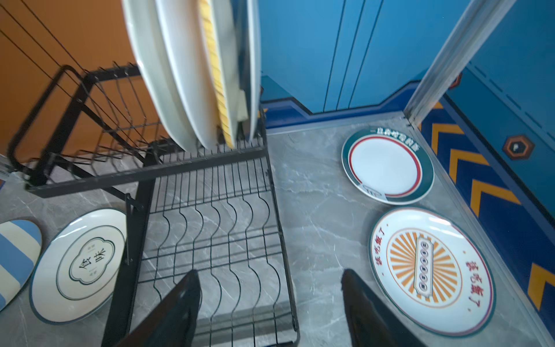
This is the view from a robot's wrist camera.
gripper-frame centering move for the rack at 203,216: left 158 millimeters, then down 198 millimeters
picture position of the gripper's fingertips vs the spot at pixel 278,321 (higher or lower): higher
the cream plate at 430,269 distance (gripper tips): 417 millimeters
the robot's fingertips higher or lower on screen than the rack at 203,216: lower
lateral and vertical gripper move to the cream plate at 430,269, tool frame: right 295 millimeters, then down 228 millimeters
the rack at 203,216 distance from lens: 443 millimeters
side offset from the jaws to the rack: left 158 millimeters
